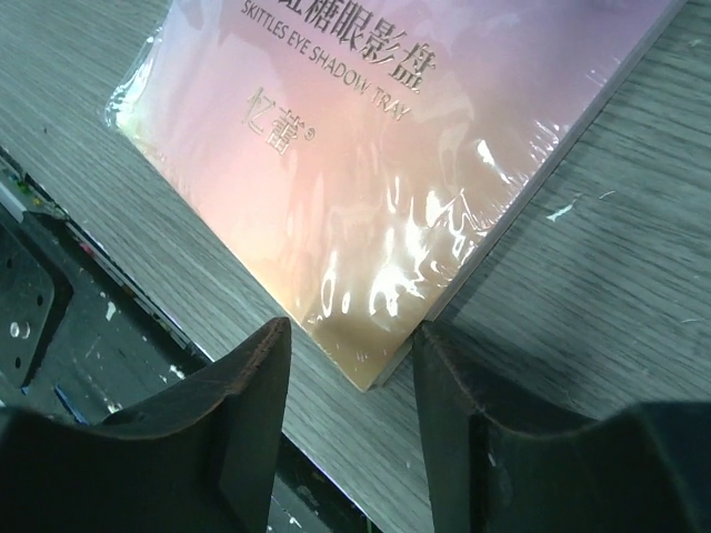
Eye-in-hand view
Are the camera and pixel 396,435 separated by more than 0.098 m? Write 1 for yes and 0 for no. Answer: 1
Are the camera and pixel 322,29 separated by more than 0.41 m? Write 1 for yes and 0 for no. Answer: 0
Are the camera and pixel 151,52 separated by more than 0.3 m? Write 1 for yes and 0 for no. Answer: 0
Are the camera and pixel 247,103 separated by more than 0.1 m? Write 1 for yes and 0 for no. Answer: 1
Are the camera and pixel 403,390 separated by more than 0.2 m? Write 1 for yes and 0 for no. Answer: 0
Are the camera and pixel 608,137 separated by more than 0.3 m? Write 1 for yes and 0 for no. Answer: 0
